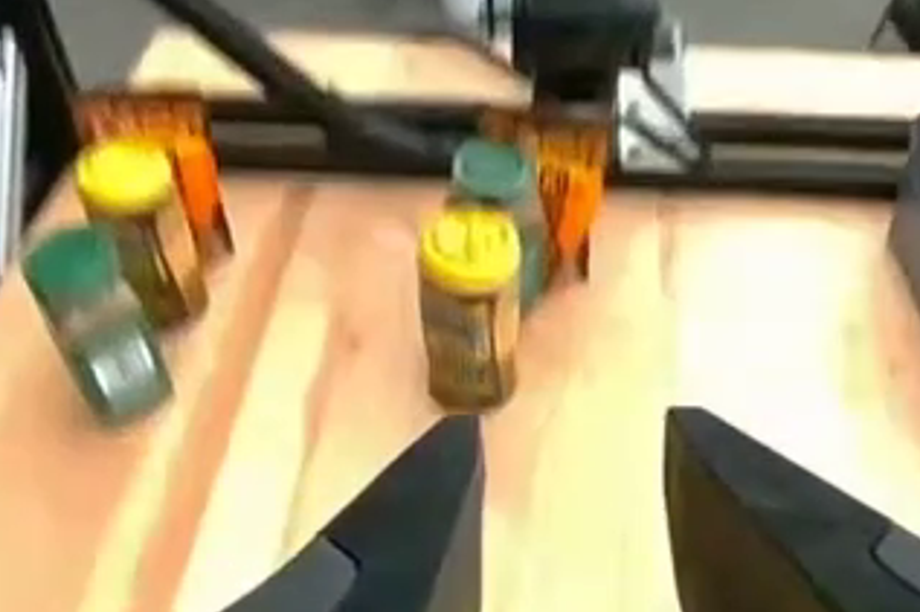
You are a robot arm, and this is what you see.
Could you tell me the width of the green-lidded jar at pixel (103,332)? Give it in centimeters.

4.4 cm

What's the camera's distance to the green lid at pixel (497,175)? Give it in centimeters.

48.7 cm

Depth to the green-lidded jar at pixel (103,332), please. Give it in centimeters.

46.6 cm

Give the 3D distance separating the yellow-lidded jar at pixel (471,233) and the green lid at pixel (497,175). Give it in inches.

1.9 in

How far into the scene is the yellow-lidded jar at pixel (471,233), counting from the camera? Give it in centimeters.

45.5 cm

